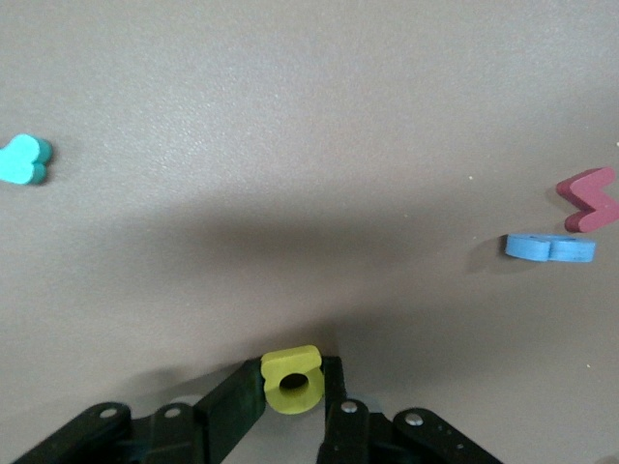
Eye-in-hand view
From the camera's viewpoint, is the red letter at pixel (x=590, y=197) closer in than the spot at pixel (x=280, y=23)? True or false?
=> false
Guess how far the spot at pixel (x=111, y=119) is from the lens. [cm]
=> The camera sees the spot at pixel (x=111, y=119) at a depth of 13.1cm.
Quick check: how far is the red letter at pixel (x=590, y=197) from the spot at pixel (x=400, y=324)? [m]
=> The distance from the red letter at pixel (x=590, y=197) to the spot at pixel (x=400, y=324) is 0.098m.
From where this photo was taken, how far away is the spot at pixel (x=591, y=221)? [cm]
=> From where the picture was taken, the spot at pixel (x=591, y=221) is about 16.1cm away.
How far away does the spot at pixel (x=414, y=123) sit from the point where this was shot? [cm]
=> The distance between the lens and the spot at pixel (x=414, y=123) is 14.9cm.
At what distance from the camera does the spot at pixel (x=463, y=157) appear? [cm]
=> The spot at pixel (x=463, y=157) sits 15.5cm from the camera.
